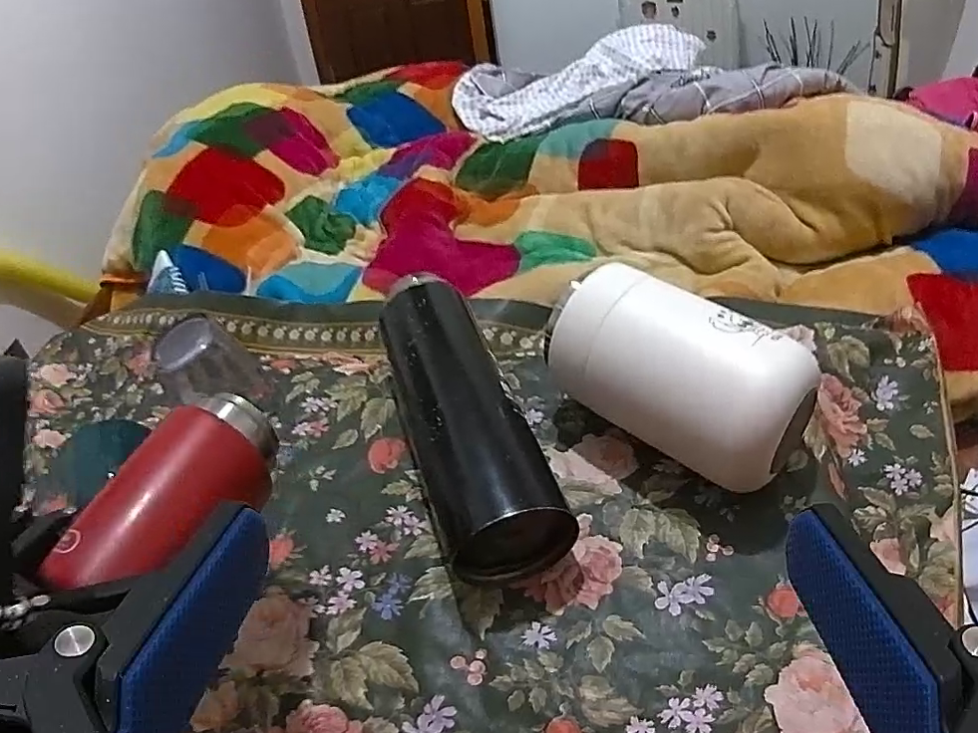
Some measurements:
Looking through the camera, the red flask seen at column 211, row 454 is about 8 inches away.
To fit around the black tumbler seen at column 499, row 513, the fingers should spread 2 inches.
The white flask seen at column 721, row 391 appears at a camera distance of 10 inches.
